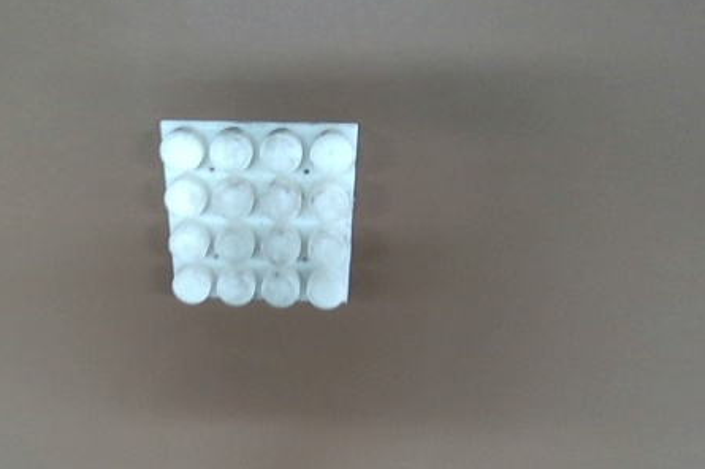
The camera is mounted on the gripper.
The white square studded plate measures 12.1 cm across.
